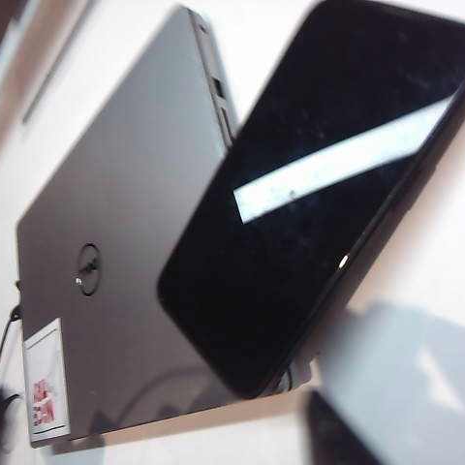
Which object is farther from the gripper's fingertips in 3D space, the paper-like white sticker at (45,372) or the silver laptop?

paper-like white sticker

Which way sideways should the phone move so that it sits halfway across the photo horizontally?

left

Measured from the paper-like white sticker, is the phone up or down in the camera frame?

up

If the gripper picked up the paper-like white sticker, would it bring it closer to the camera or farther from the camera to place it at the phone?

closer

